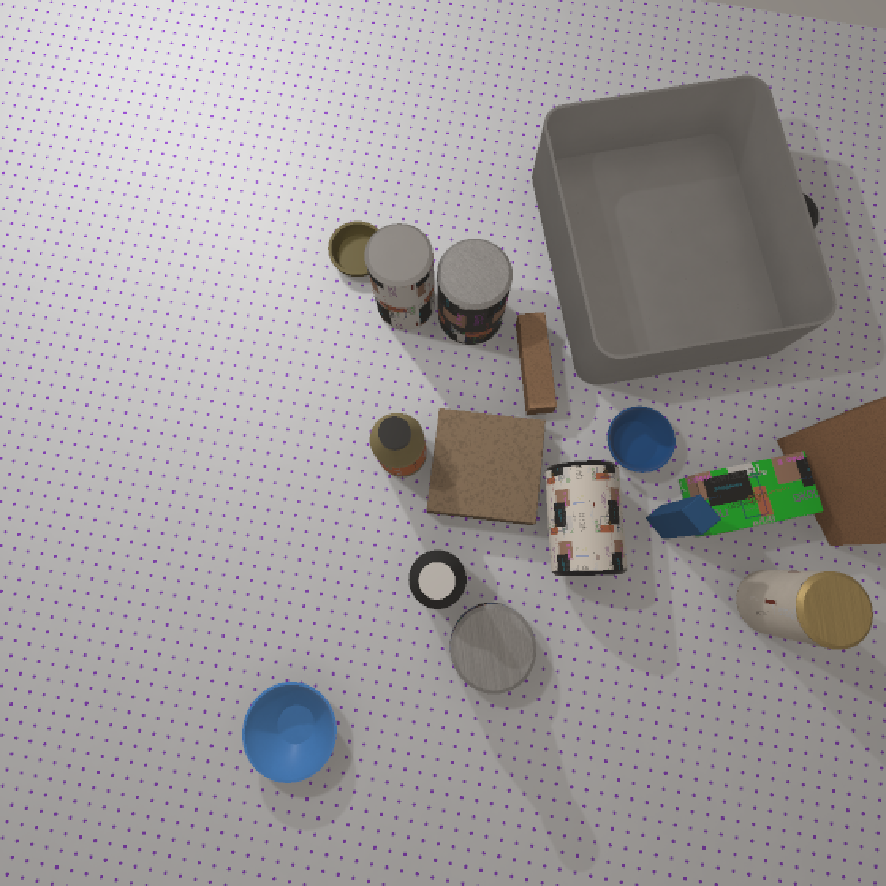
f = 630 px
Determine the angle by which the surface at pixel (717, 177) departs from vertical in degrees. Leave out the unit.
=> 90
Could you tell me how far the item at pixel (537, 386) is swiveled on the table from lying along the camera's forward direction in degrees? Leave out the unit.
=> 4
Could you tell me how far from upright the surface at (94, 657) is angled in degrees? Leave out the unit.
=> 90
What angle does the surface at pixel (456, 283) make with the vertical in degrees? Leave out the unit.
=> 89
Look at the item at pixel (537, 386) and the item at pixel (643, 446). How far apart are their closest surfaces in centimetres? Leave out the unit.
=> 5.9
